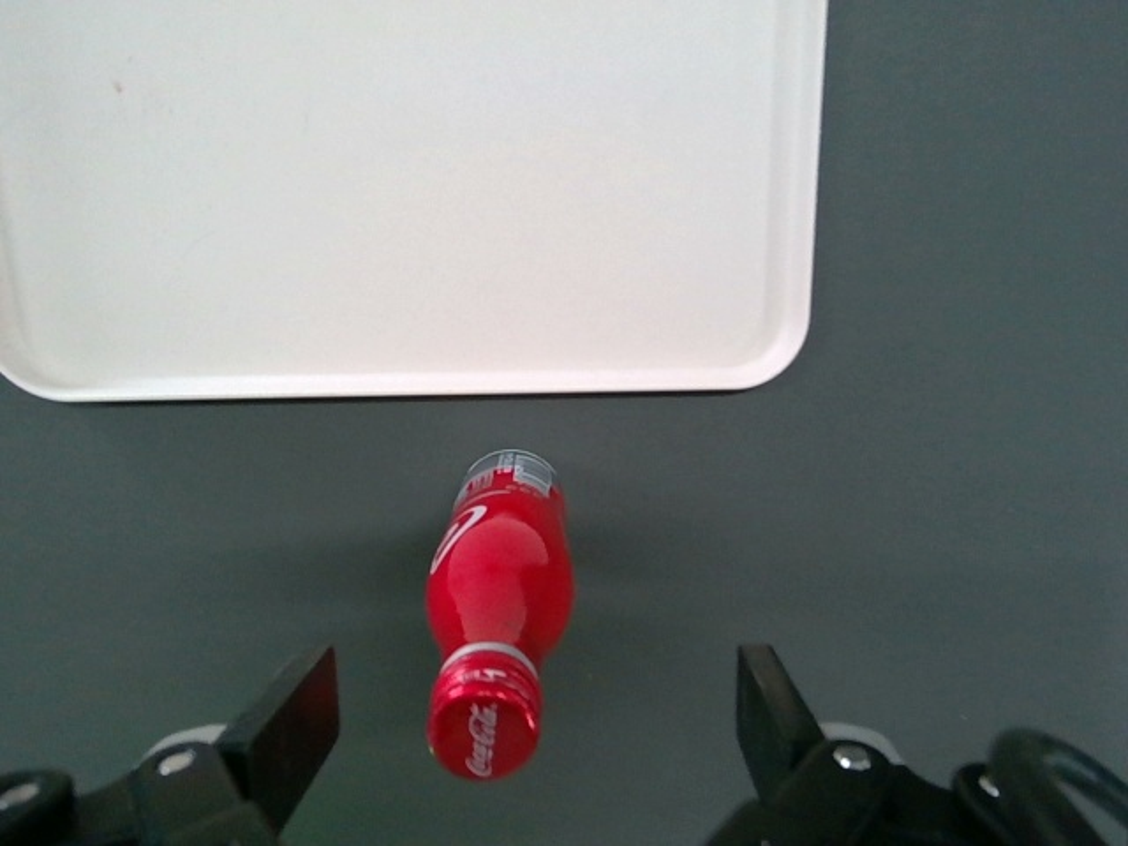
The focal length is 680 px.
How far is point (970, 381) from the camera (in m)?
0.344
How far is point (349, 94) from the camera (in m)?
0.296
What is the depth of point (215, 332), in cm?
31.3
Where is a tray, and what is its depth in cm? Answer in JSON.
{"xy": [300, 198], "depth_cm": 30.4}
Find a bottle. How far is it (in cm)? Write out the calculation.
Location: (499, 582)
Endpoints: (429, 615), (568, 615)
Apparent span = 568 - 429 = 139 px
True span: about 4.6 cm
Depth = focal length * true span / apparent span = 680 * 4.6 / 139 = 22.5 cm
